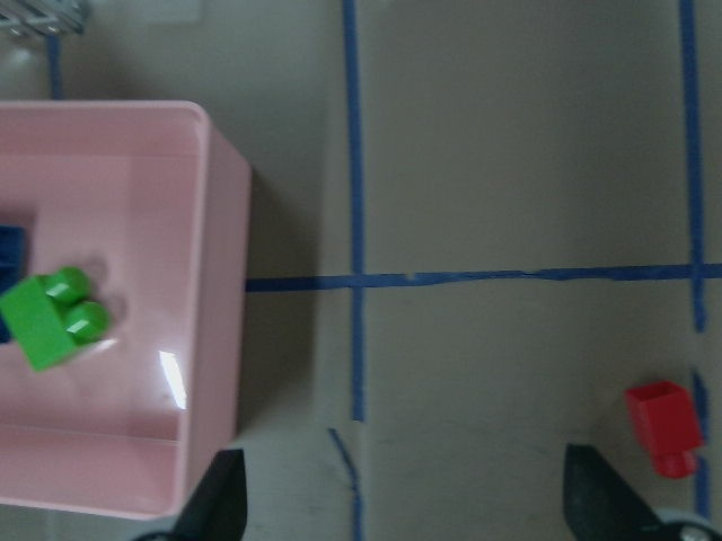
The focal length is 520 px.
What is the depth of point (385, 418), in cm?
38.9
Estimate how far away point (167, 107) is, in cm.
30.5
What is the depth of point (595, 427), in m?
0.37
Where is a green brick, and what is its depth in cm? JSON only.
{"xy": [49, 316], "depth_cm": 38.2}
